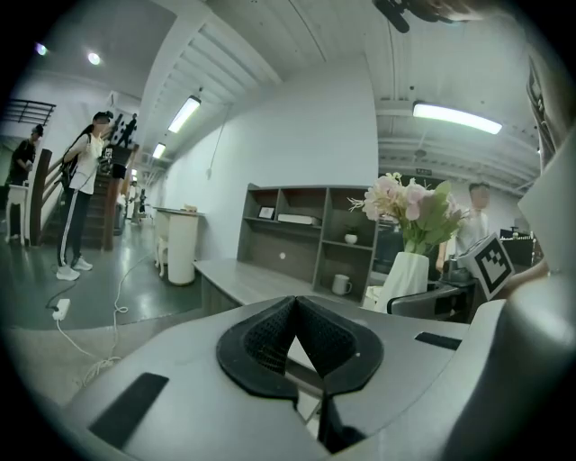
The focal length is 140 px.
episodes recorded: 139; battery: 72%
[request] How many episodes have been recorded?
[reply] 139 episodes
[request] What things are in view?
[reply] Gripper, desk, shelves, mug, flowers in a vase, cables, ceiling lights, people
[request] Of pixel (188, 280) and the flowers at (407, 203), which has the smaller depth?
[reply] The flowers at (407, 203).
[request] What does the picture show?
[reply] A fisheye view of an indoor space with a black gripper in front of a desk with shelves, a vase of flowers, and people in the background.
